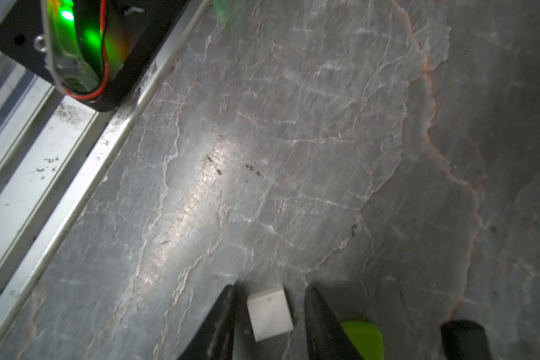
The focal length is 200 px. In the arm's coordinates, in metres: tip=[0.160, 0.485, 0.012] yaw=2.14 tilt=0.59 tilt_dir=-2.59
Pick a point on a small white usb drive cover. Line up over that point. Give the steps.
Small white usb drive cover: pixel (268, 311)
Going straight down, the gripper lands at: (273, 295)
Offset right in the image ≈ -0.002 m
Offset up in the image ≈ -0.007 m
Image right, in the arm's axes = (cos(yaw), sin(yaw)) = (cos(2.14), sin(2.14)) = (-0.539, 0.842)
Image up, in the arm's axes = (-sin(yaw), cos(yaw)) = (-0.842, -0.539)
Move = offset right * image right + offset up * image up = -0.002 * (-0.539, 0.842) + (-0.007) * (-0.842, -0.539) = (0.007, 0.002) m
New position = tip + move = (0.160, 0.485) + (0.007, 0.002) = (0.167, 0.487) m
Distance to move = sqrt(0.007^2 + 0.002^2) = 0.007 m
Already lined up (within 0.02 m)? 0.007 < 0.02, so yes
